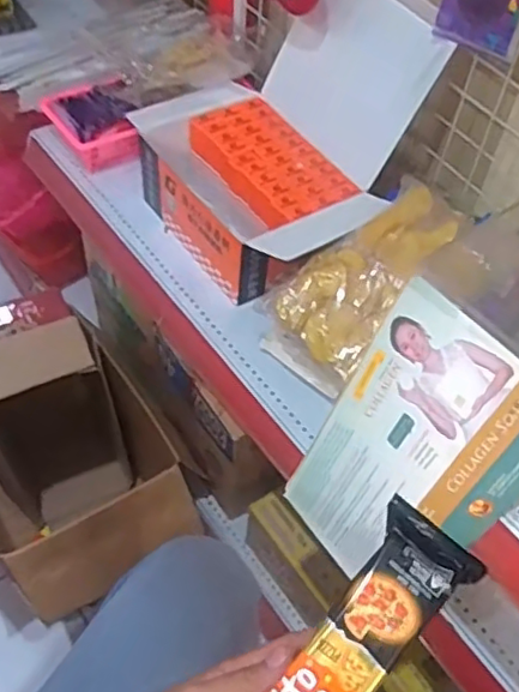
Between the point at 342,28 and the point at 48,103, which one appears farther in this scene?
the point at 48,103

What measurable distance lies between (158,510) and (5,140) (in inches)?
33.32

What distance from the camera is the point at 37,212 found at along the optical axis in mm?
1217

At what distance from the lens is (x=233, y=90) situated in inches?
40.10

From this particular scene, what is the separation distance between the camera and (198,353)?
903 mm

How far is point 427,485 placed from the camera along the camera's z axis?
1.726ft

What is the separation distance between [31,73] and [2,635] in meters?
0.834

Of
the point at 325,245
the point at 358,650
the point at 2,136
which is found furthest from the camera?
the point at 2,136

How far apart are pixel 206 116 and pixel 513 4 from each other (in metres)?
0.408

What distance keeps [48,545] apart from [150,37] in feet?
2.514

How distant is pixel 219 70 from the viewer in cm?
114.8

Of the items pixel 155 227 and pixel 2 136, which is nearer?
pixel 155 227

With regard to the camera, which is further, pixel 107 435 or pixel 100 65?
pixel 107 435

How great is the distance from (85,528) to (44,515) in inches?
11.82

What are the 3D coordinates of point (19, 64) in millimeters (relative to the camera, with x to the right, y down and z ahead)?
(-366, -427, 1133)

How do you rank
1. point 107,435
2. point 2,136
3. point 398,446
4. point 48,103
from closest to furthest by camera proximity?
point 398,446
point 48,103
point 107,435
point 2,136

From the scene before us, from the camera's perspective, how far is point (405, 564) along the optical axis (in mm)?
333

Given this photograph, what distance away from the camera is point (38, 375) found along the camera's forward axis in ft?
2.950

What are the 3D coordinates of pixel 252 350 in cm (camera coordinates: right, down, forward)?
(-0.8, 0.7, 86.4)

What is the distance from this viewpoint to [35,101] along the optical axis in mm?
1114

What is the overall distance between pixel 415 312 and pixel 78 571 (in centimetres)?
58.1

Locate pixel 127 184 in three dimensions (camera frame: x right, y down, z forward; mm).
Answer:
(-189, -230, 1040)

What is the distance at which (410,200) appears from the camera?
2.727ft
